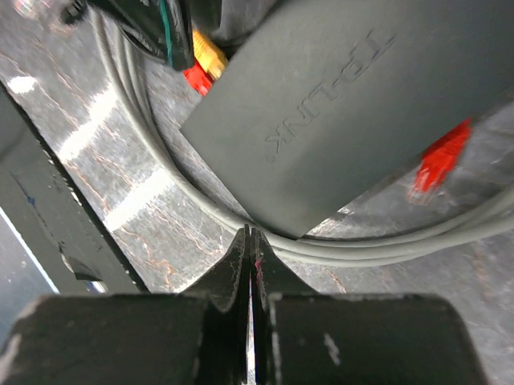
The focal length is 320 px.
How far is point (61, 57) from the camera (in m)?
0.256
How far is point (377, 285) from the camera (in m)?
0.200
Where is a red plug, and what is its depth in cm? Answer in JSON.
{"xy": [442, 156], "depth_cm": 15.8}
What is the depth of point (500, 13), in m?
0.120
